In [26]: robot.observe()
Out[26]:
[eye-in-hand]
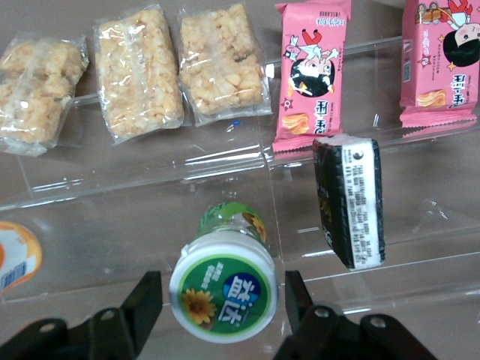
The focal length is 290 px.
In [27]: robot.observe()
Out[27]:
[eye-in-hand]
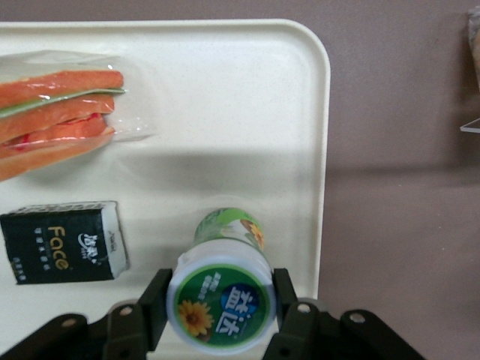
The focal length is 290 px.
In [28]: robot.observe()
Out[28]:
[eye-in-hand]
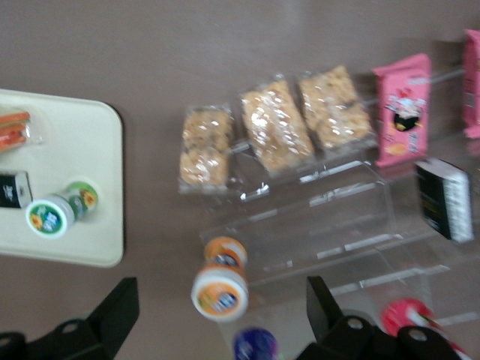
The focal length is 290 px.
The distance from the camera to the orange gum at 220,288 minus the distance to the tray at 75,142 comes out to -138 mm.
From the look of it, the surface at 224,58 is 381 mm from the camera.
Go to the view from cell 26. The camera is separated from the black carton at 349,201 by 161 mm.
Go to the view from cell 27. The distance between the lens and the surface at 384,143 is 206 mm.
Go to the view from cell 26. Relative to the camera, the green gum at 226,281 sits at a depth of 140 mm.
